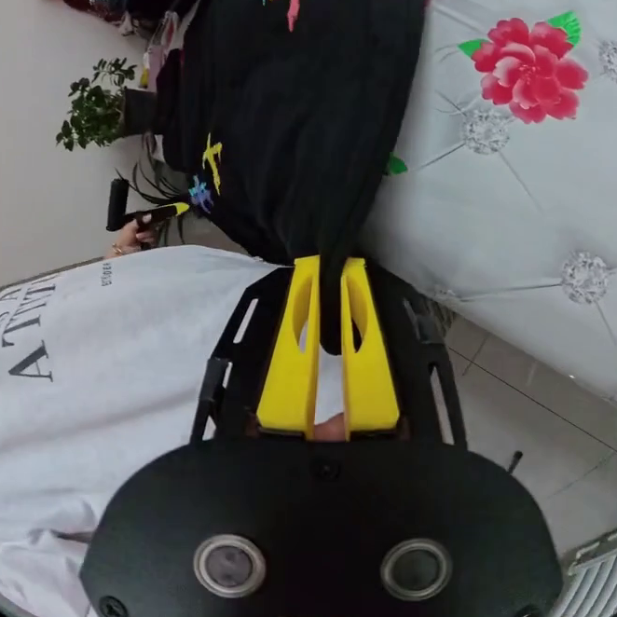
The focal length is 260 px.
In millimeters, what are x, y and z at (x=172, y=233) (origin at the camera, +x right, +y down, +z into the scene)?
(-831, -429, 1424)

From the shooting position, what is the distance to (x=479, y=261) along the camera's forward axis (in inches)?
6.14

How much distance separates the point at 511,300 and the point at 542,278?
0.028m

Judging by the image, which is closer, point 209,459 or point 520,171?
point 209,459

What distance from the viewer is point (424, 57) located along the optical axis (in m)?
0.121

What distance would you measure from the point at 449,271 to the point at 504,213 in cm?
6.0

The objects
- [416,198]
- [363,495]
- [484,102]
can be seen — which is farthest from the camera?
[416,198]

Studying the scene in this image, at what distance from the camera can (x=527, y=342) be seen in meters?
0.151

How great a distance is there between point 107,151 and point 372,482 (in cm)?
169.0

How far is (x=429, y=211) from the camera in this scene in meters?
0.171

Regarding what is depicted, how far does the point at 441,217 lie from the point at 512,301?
7.9 centimetres

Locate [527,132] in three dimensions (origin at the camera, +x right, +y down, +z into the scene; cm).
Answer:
(13.4, -10.0, 9.9)

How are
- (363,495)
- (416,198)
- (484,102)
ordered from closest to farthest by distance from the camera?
(363,495), (484,102), (416,198)

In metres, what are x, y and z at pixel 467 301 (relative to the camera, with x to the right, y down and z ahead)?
(0.121, -0.002, 0.179)

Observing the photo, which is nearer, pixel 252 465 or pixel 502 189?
pixel 252 465

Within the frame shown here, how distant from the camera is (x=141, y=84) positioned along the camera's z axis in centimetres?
77.8

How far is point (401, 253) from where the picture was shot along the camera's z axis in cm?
20.4

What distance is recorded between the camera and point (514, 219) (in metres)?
0.127

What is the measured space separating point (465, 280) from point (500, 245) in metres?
0.038

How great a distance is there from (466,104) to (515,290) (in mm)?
130

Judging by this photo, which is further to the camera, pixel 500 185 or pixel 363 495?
pixel 500 185

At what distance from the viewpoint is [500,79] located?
0.306ft

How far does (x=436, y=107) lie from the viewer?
0.441 ft
